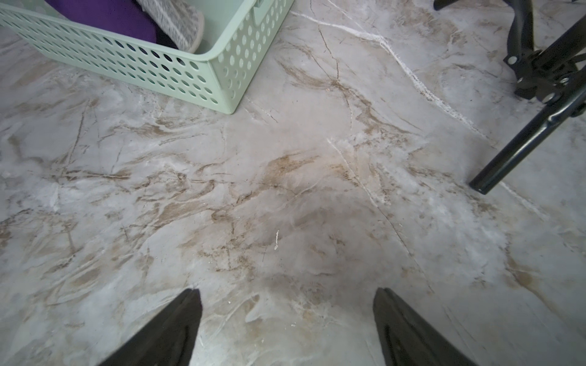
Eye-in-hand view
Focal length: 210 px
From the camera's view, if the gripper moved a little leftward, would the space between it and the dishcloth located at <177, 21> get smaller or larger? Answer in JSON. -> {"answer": "smaller"}
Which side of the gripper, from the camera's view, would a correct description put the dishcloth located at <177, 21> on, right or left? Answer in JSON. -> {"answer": "left"}
